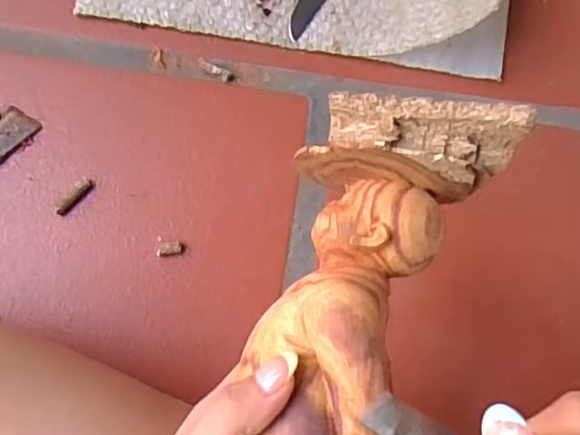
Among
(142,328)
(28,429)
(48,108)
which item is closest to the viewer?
(28,429)

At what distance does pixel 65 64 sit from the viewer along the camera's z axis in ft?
1.45

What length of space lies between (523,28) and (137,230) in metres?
0.31

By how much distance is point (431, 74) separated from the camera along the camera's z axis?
1.420ft

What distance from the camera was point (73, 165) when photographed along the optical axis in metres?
0.41

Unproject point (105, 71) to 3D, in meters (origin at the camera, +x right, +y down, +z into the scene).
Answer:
(-0.134, -0.106, 0.437)

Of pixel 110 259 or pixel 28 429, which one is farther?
pixel 110 259

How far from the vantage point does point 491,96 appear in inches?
17.07

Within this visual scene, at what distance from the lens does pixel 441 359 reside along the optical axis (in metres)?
0.38

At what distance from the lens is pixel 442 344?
0.38m

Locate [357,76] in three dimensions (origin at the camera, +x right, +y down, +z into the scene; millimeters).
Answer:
(48, -101, 434)

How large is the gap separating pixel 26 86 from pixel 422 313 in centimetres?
32.2

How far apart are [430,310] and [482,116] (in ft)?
0.62

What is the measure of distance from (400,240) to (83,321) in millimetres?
238

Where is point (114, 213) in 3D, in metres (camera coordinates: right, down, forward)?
(-0.119, -0.003, 0.406)

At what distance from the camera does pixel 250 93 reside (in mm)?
425

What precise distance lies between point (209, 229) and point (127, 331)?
8.4 centimetres

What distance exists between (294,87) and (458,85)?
0.385ft

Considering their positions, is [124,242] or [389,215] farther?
[124,242]

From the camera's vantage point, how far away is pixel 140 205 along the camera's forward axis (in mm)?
407

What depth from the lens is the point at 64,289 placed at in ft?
1.28

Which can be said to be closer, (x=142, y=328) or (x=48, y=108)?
(x=142, y=328)

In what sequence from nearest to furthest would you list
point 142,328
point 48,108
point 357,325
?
point 357,325
point 142,328
point 48,108
